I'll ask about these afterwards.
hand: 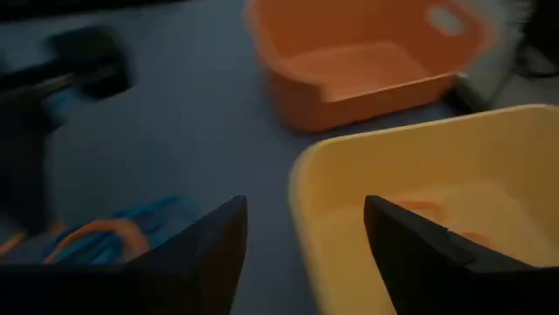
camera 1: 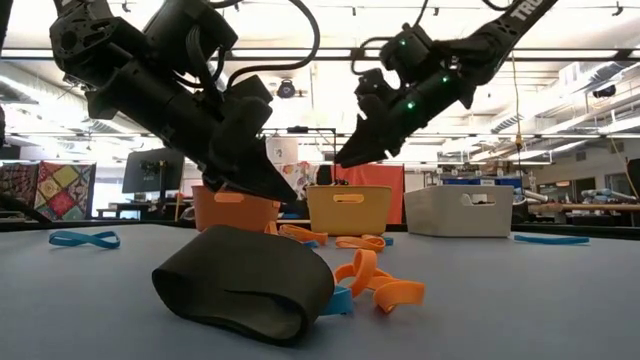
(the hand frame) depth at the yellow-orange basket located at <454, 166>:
8.5 in.
